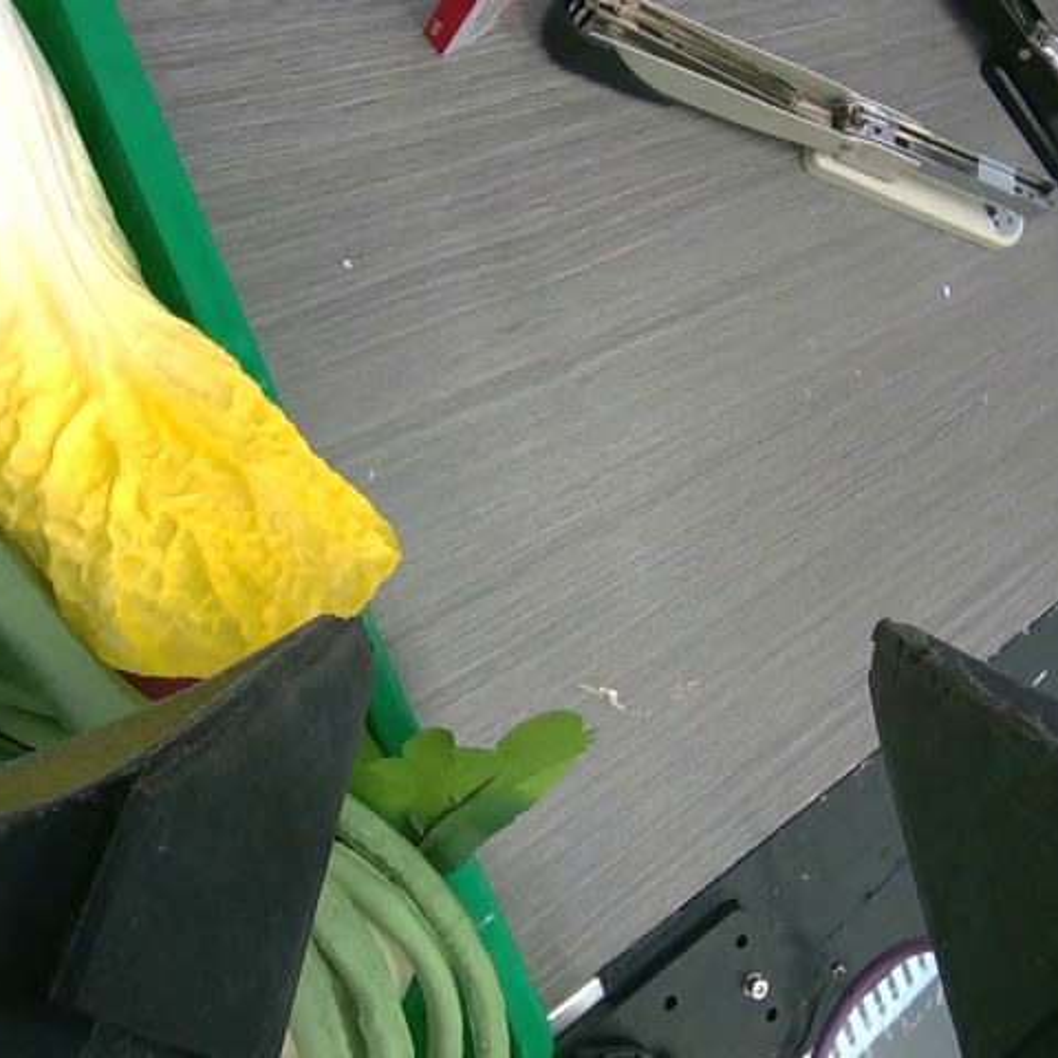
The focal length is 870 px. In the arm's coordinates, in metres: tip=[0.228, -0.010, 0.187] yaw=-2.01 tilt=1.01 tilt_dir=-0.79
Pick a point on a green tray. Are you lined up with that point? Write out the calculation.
Green tray: pixel (84, 38)
Going straight down, the gripper lands at: (380, 604)
Offset right in the image ≈ -0.088 m
Offset up in the image ≈ 0.140 m
Image right, in the arm's axes = (cos(yaw), sin(yaw)) = (cos(-2.01), sin(-2.01)) = (-0.425, -0.905)
Image up, in the arm's axes = (-sin(yaw), cos(yaw)) = (0.905, -0.425)
Move = offset right × image right + offset up × image up = -0.088 × (-0.425, -0.905) + 0.140 × (0.905, -0.425) = (0.164, 0.020) m
Target = tip + move = (0.228, -0.010) + (0.164, 0.020) = (0.392, 0.010) m
Distance to move = √(0.164² + 0.020²) = 0.165 m
Lined up (within 0.02 m)? 0.165 ≥ 0.02, so no
